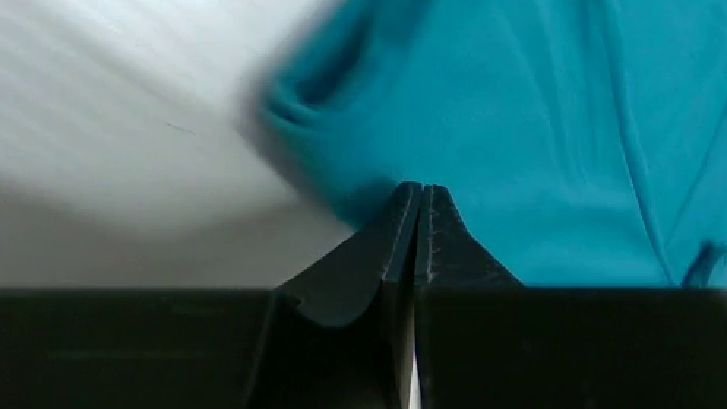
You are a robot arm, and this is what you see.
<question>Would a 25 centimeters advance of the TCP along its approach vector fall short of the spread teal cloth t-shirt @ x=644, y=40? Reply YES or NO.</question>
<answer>NO</answer>
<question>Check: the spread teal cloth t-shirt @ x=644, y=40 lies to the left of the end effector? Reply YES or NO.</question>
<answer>NO</answer>
